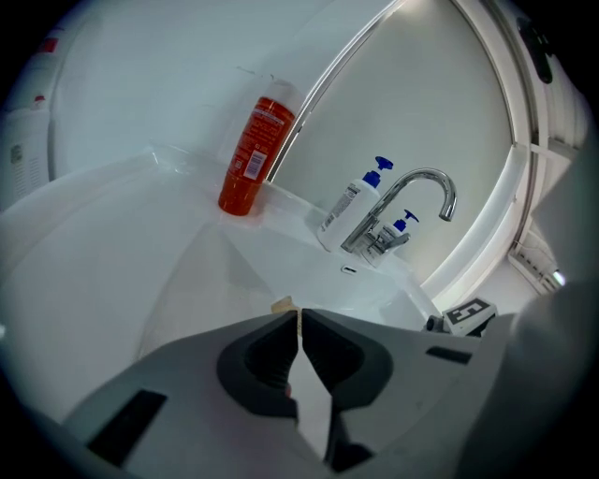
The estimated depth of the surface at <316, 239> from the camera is 28.7 cm.
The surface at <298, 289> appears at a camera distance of 29.8 cm.
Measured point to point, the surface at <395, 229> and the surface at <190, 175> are 47.9 cm apart.
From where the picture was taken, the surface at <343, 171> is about 44.5 cm away.
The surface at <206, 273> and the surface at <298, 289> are 18.4 cm apart.
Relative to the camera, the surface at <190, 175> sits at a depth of 21.5 cm.
